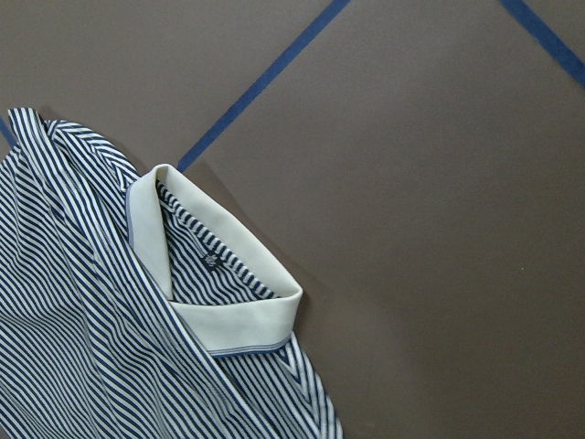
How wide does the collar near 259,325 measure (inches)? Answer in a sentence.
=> The width of the collar near 259,325 is 3.3 in.
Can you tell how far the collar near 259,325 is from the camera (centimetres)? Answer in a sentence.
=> The collar near 259,325 has a depth from the camera of 30.7 cm.
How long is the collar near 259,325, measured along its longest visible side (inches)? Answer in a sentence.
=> The longest side of the collar near 259,325 is approximately 6.6 in.
